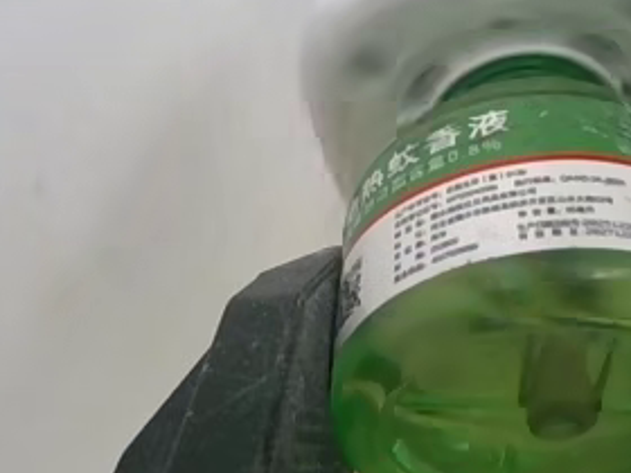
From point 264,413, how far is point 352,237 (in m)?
0.025

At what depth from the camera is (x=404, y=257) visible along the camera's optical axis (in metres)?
0.079

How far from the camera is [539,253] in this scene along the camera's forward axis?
0.072 metres

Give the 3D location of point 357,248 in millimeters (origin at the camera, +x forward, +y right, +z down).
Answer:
(86, 4, 1)

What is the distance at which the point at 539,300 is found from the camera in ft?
0.235

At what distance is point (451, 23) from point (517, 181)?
2.9cm

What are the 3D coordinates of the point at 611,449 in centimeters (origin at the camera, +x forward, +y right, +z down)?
(8.3, 2.9, 2.1)

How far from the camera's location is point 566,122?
3.14 inches

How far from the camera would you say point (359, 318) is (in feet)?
0.257

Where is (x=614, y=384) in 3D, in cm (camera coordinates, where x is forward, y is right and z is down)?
(7.6, 2.6, 1.3)

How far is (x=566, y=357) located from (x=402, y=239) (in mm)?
18

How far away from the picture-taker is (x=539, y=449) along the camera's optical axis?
0.281 ft

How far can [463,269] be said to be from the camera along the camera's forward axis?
7.3 centimetres

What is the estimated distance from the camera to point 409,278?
3.00 inches

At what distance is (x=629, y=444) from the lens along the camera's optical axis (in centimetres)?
8.2
